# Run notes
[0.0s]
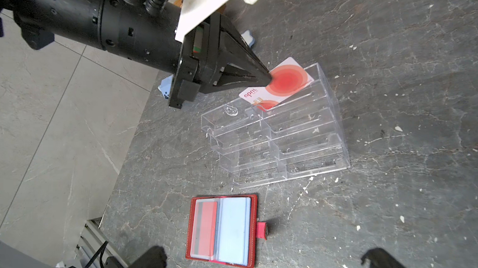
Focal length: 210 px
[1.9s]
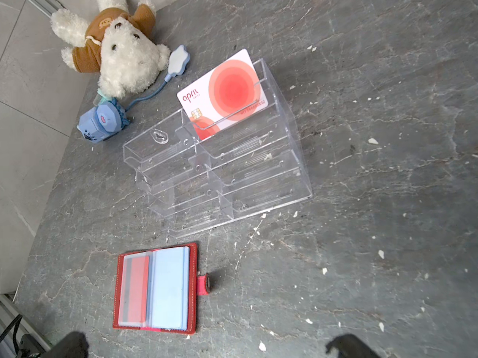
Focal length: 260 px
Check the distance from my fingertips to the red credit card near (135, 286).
The gap is 0.310 metres.
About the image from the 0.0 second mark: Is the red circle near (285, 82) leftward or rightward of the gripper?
Right, as far as I can tell.
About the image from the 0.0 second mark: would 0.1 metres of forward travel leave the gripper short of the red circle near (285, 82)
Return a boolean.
true
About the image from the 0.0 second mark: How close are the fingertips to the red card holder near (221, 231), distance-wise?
Around 0.296 metres, I'd say.
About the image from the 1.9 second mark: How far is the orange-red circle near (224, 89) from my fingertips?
The orange-red circle near (224, 89) is 0.234 metres away.
